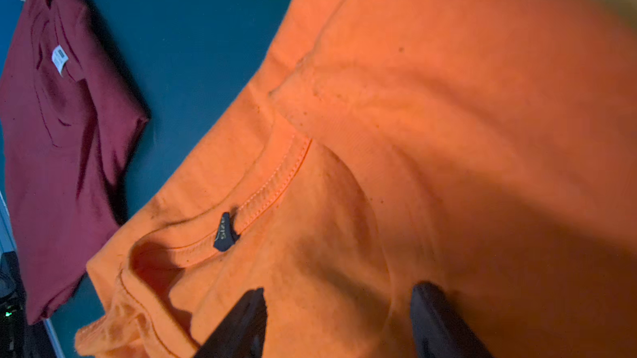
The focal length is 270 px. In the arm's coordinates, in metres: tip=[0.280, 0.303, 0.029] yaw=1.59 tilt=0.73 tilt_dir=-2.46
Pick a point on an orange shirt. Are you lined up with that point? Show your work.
Orange shirt: at (459, 135)
Spot straight below the gripper: (346, 303)
Offset right in the image ≈ 0.042 m
Offset up in the image ≈ 0.057 m
Image right, in the arm's axes = (cos(yaw), sin(yaw)) = (cos(1.59), sin(1.59)) = (-0.019, 1.000)
Image up, in the arm's axes = (-sin(yaw), cos(yaw)) = (-1.000, -0.019)
Move = offset right × image right + offset up × image up = 0.042 × (-0.019, 1.000) + 0.057 × (-1.000, -0.019) = (-0.058, 0.041) m
New position = tip + move = (0.280, 0.303) + (-0.058, 0.041) = (0.222, 0.344) m
Distance to move = √((-0.058)² + 0.041²) = 0.071 m
Lined up (within 0.02 m)? 0.071 ≥ 0.02, so no
